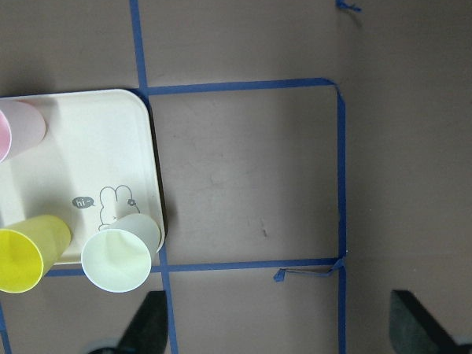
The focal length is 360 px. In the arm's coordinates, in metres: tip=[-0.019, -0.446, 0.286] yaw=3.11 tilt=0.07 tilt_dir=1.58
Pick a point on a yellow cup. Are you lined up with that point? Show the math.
Yellow cup: at (34, 243)
Going straight down, the gripper lands at: (264, 167)
Gap right in the picture: about -0.253 m
Gap up in the picture: about -0.063 m
Picture right, in the arm's axes = (cos(yaw), sin(yaw)) = (cos(3.11), sin(3.11)) = (-1.000, 0.032)
Picture up, in the arm's axes = (-sin(yaw), cos(yaw)) = (-0.032, -1.000)
Move = gap right * picture right + gap up * picture up = -0.253 * (-1.000, 0.032) + (-0.063) * (-0.032, -1.000) = (0.255, 0.055) m
Goal = tip + move = (-0.019, -0.446) + (0.255, 0.055) = (0.236, -0.391) m
Length of the move = sqrt(0.255^2 + 0.055^2) = 0.261 m
Lined up (within 0.02 m)? 0.261 >= 0.02, so no
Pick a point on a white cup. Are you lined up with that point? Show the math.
White cup: at (118, 253)
Going straight down, the gripper lands at: (264, 167)
Gap right in the picture: about -0.192 m
Gap up in the picture: about -0.107 m
Picture right, in the arm's axes = (cos(yaw), sin(yaw)) = (cos(3.11), sin(3.11)) = (-1.000, 0.032)
Picture up, in the arm's axes = (-sin(yaw), cos(yaw)) = (-0.032, -1.000)
Move = gap right * picture right + gap up * picture up = -0.192 * (-1.000, 0.032) + (-0.107) * (-0.032, -1.000) = (0.195, 0.101) m
Goal = tip + move = (-0.019, -0.446) + (0.195, 0.101) = (0.176, -0.345) m
Length of the move = sqrt(0.195^2 + 0.101^2) = 0.220 m
Lined up (within 0.02 m)? 0.220 >= 0.02, so no
